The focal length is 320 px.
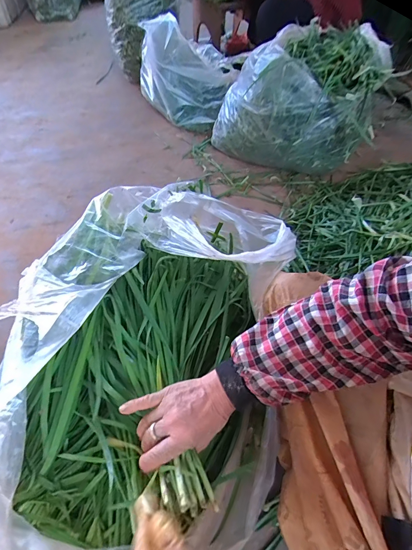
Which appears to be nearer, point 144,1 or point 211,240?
point 211,240

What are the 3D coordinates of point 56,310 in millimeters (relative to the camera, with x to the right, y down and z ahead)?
(-206, 49, 438)

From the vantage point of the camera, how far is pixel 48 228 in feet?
3.67

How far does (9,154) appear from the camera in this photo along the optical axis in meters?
1.36

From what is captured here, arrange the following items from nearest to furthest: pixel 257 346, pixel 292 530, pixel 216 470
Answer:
pixel 257 346 → pixel 216 470 → pixel 292 530

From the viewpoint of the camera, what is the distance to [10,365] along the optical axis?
420mm

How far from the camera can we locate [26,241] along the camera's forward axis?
1.08 m

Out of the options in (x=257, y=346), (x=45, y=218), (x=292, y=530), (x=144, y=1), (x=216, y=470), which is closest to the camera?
(x=257, y=346)

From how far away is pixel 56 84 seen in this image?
1725mm

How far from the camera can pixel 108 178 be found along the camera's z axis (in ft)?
4.26

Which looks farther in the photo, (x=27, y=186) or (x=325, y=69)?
(x=27, y=186)

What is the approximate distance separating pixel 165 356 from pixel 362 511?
284 mm

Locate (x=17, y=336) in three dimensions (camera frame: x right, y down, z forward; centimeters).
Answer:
(-26.6, 8.6, 44.9)

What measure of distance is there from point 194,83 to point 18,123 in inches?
33.30

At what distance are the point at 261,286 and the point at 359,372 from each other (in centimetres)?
20.1

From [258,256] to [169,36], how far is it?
4.125 feet

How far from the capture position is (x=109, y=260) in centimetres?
51.5

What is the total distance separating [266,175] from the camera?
1.27 m

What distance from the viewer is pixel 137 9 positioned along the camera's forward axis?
145.7 cm

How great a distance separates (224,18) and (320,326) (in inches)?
75.73

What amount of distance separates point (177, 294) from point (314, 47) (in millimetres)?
1048

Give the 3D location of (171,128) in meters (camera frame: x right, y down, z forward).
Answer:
(-0.152, -0.653, 1.419)

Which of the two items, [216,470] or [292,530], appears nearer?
[216,470]
